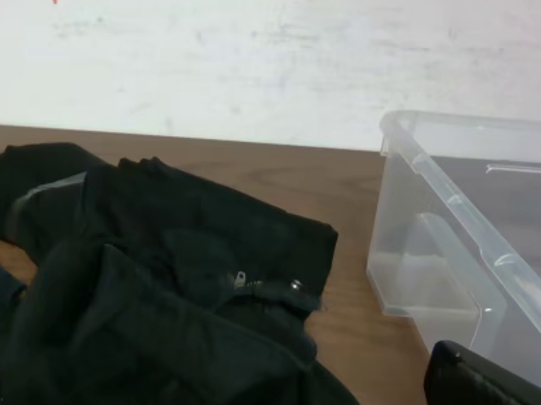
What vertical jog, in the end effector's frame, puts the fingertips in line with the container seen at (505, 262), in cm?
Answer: down by 3.0
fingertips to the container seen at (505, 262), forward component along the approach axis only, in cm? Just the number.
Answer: 8.7
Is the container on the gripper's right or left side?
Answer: right
